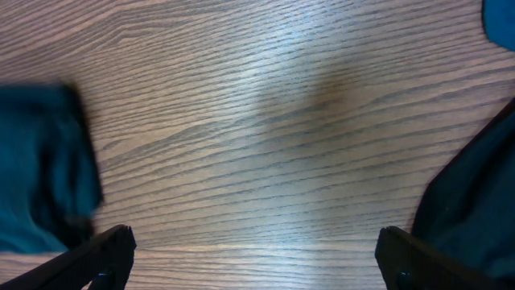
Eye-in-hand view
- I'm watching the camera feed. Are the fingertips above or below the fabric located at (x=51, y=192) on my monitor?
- below
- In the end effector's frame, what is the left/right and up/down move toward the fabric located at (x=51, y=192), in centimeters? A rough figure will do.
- 21 centimetres to the left, then 9 centimetres down
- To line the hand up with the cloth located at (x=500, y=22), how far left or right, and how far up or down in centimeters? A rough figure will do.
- 15 centimetres to the right, then 7 centimetres up
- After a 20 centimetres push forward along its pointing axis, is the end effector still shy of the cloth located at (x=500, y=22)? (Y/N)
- N
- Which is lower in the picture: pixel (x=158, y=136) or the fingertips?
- the fingertips
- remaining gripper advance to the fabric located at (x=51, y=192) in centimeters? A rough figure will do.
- 15 centimetres
